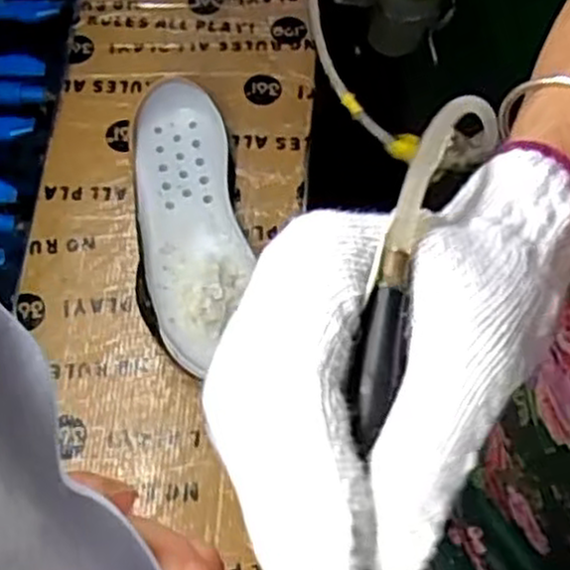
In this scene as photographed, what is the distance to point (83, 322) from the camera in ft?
2.04

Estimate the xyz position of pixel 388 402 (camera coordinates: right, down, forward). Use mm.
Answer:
(27, 31, 219)

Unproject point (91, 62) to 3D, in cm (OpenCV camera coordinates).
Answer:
(-17.6, -20.4, 68.9)

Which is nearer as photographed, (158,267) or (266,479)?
(266,479)

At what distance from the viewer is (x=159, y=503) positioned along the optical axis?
0.58 metres

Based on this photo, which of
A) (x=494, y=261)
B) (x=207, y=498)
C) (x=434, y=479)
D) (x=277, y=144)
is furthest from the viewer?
(x=277, y=144)

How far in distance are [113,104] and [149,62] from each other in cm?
5.4

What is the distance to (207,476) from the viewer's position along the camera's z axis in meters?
0.59

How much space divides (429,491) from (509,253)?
3.02 inches

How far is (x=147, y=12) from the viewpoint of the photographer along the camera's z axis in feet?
2.32

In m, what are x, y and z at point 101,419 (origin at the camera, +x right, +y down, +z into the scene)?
(-0.140, 0.103, 0.599)

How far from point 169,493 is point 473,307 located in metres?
0.41

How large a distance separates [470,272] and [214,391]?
0.263ft

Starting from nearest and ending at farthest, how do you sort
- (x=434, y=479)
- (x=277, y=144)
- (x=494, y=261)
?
(x=434, y=479)
(x=494, y=261)
(x=277, y=144)

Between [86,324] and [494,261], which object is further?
[86,324]

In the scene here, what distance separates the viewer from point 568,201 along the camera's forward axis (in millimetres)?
269

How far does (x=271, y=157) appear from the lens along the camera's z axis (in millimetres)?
684

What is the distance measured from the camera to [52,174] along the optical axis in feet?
2.15

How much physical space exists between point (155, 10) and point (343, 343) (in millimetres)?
579

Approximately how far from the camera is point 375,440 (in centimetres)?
21.3

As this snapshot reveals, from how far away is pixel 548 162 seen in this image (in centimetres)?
27.7

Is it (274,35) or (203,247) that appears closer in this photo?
(203,247)

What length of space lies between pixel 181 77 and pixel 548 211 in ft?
1.56
